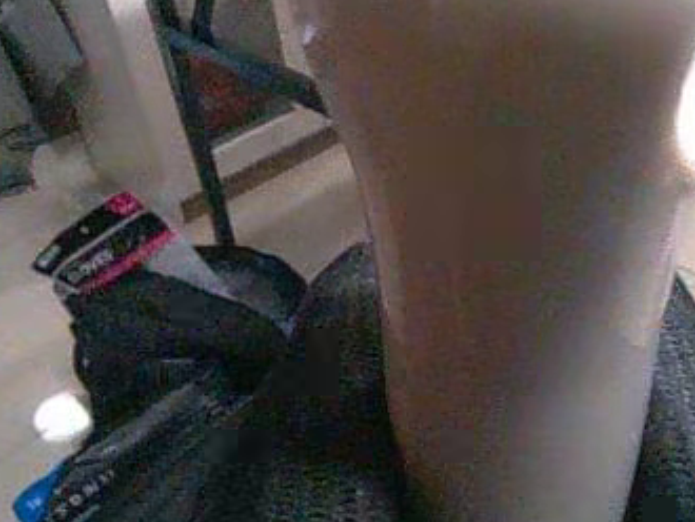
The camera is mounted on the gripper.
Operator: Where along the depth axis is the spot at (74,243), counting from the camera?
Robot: 91.2 cm
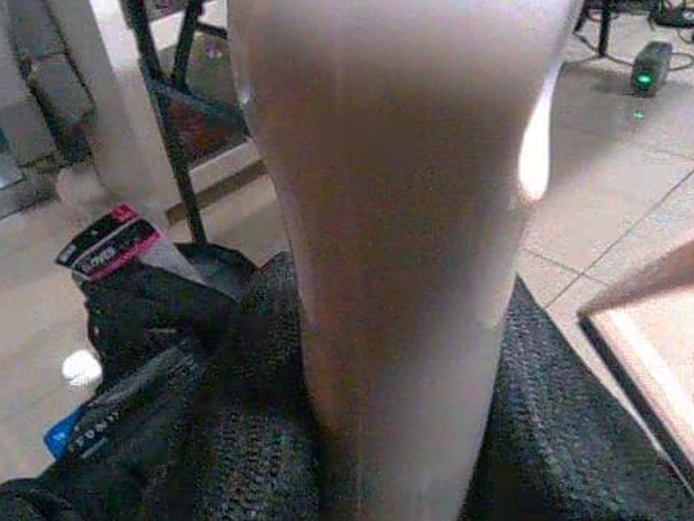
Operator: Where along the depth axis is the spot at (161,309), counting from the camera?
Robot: 87.2 cm
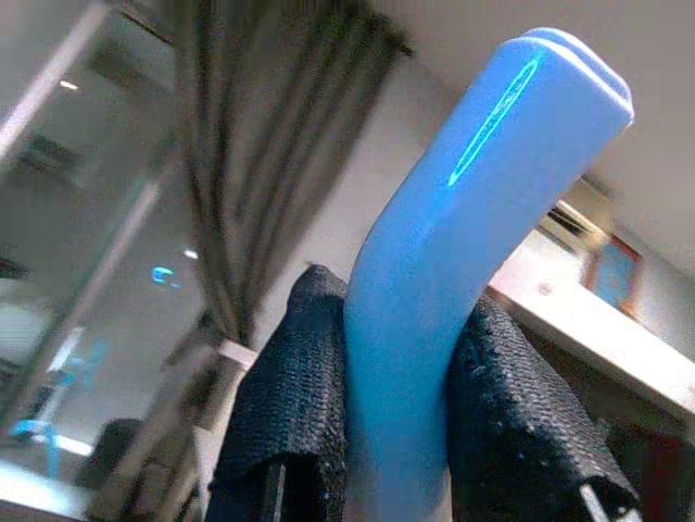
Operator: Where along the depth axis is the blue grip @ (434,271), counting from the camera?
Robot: 6.9 cm
